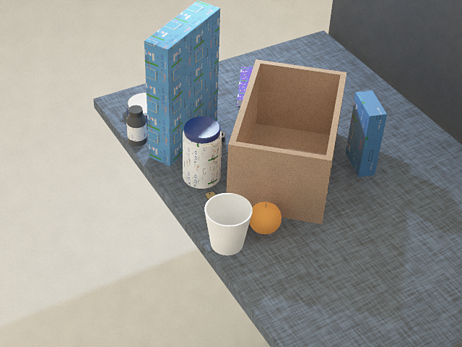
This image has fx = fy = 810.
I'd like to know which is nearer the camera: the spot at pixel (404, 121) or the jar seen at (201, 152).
The jar seen at (201, 152) is closer to the camera.

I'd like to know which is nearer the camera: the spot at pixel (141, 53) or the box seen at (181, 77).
The box seen at (181, 77) is closer to the camera.

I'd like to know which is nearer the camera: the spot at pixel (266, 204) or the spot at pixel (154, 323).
The spot at pixel (266, 204) is closer to the camera.

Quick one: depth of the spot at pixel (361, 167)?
The spot at pixel (361, 167) sits about 1.73 meters away.

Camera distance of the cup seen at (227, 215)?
It's about 1.59 meters away.

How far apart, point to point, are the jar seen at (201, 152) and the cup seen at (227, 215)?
Approximately 0.14 meters.

